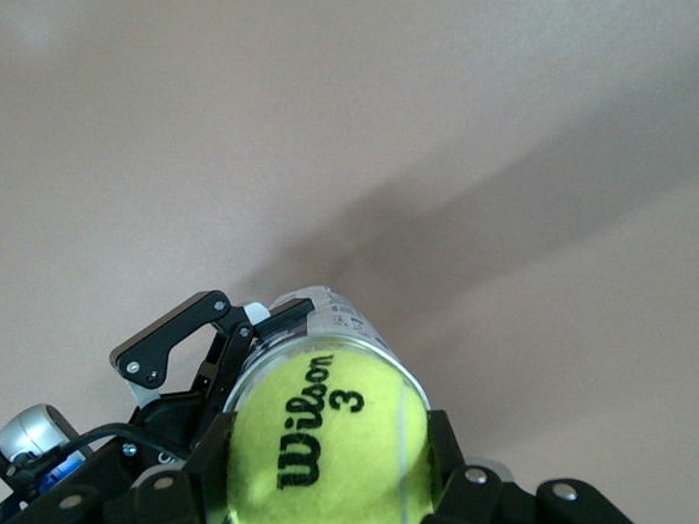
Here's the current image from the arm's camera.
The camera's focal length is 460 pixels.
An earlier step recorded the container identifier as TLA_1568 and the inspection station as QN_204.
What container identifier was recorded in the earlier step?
TLA_1568

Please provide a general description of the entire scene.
A black mechanical gripper holds a clear cylindrical container with a yellow-green Wilson tennis ball visible at its near end. Behind it is a plain, pale surface with a soft shadow extending towards the upper right. A silver cylindrical component and a black cable are visible at the lower left.

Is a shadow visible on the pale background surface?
Yes, a shadow is visible.

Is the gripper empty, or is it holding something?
The gripper is holding a clear cylindrical container.

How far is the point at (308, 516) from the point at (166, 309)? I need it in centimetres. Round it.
35 cm

